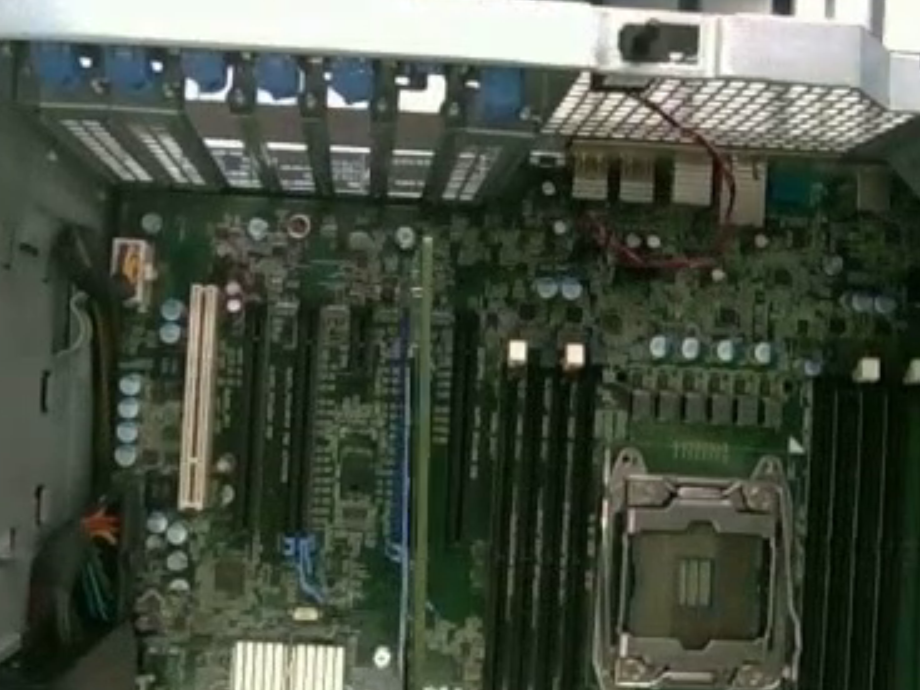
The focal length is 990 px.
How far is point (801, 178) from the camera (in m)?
0.380
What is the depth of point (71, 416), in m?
0.359
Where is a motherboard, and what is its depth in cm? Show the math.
Pixel: (511, 466)
Edges: (117, 497), (916, 536)
Size in the image = sqrt((916 - 117)^2 + (536 - 497)^2) = 800 px
Physical size: about 31.3 cm
Depth = focal length * physical size / size in the image = 990 * 31.3 / 800 = 38.7 cm
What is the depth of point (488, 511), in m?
0.389
